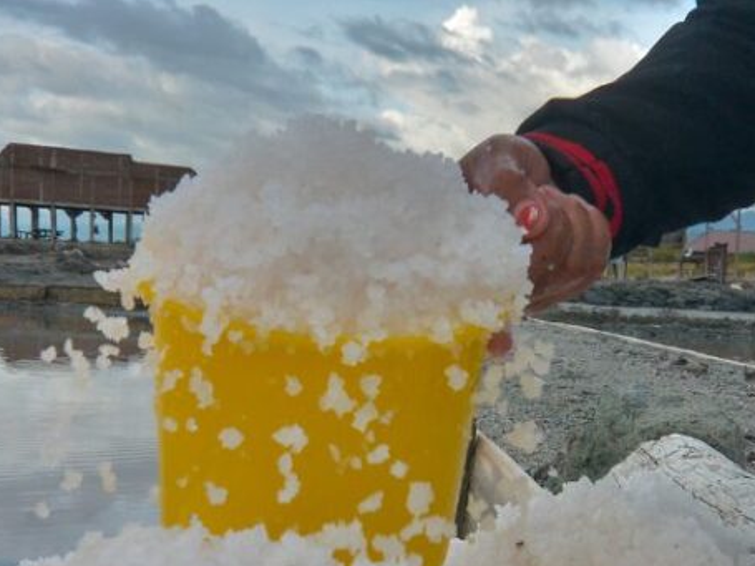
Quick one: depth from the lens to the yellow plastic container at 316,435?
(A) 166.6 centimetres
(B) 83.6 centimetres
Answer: B
